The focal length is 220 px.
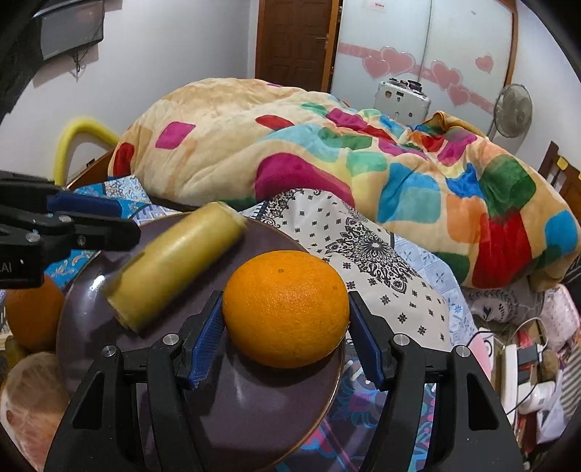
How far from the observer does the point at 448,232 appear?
298 mm

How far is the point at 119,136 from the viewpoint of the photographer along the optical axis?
0.98 meters

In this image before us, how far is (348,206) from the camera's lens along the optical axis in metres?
0.29

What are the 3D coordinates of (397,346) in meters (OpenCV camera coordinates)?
(0.040, 0.038, 0.066)

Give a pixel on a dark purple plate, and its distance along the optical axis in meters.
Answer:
(261, 407), 0.093 meters

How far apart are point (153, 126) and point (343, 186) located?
52.3cm

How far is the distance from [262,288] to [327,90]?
1928mm

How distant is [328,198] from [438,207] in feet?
0.70

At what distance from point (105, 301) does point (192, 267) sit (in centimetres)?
8.3

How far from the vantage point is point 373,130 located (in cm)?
64.6

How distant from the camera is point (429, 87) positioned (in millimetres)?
1156

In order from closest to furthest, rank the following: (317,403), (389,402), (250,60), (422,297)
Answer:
1. (389,402)
2. (317,403)
3. (422,297)
4. (250,60)

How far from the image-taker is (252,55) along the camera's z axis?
188.3 cm

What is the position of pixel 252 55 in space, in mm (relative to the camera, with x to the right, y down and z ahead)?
(-355, -2108, 1889)

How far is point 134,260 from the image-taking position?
115 mm

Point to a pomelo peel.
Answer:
(29,403)

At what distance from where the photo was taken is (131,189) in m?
0.36

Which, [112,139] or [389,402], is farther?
[112,139]

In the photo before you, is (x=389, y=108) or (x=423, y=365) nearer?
(x=423, y=365)
